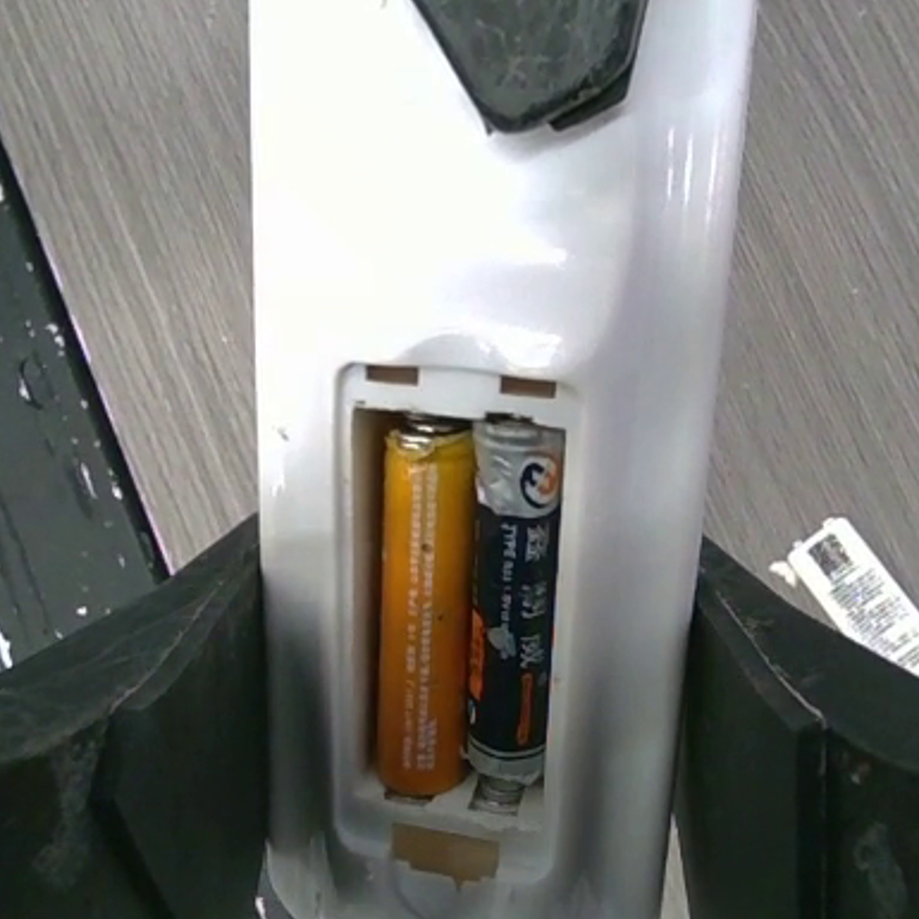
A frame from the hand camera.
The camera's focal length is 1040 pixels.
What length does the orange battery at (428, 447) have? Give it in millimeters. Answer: 42
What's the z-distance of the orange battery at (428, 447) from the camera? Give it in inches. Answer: 4.2
